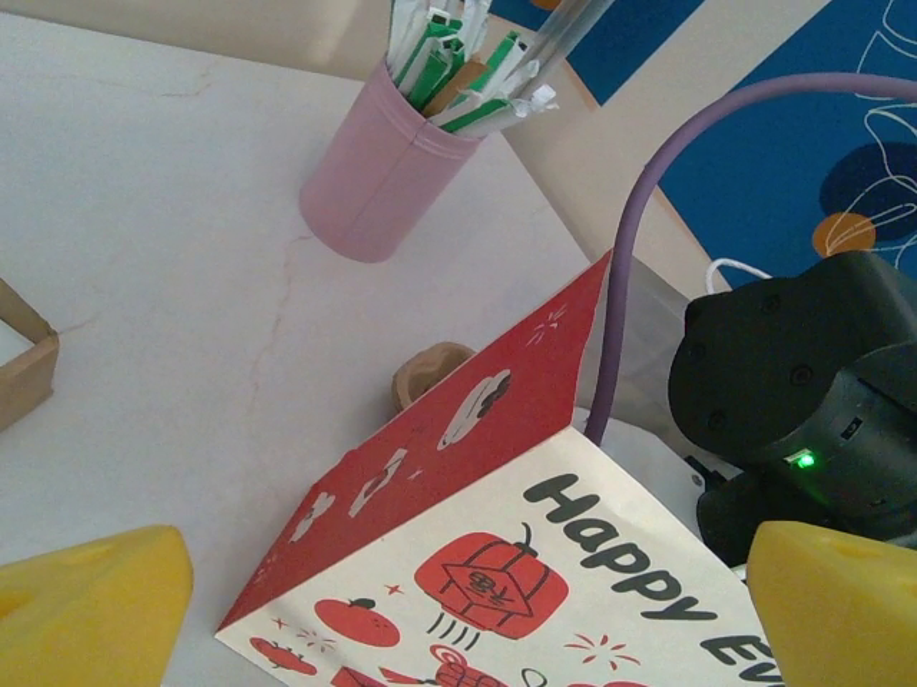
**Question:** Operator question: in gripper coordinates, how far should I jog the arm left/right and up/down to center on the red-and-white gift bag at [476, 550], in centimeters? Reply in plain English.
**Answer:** It's 0.4 cm right and 7.0 cm down in the gripper's frame.

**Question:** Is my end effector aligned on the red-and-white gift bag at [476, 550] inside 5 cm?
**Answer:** no

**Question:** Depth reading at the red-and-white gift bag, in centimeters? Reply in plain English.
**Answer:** Roughly 18.6 cm from the viewpoint.

